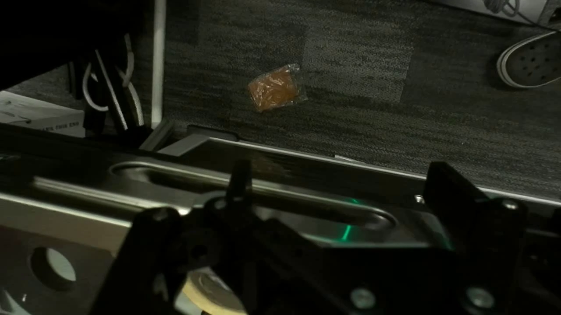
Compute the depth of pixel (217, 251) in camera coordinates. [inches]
4.6 in
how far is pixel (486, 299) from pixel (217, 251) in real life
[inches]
3.2 in
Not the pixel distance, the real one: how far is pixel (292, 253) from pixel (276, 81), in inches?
36.3 in
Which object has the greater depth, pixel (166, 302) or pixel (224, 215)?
pixel (224, 215)
